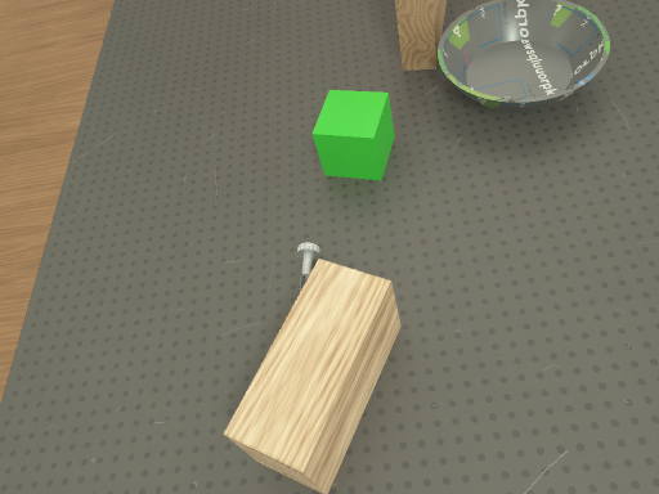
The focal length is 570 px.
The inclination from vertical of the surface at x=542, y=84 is 90 degrees.
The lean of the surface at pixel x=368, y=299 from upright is 90 degrees.
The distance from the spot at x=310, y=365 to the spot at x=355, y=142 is 15 centimeters.
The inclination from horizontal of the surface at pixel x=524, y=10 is 58 degrees.
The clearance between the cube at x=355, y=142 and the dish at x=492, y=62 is 4 centimeters.
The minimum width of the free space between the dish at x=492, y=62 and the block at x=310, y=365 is 16 centimeters.
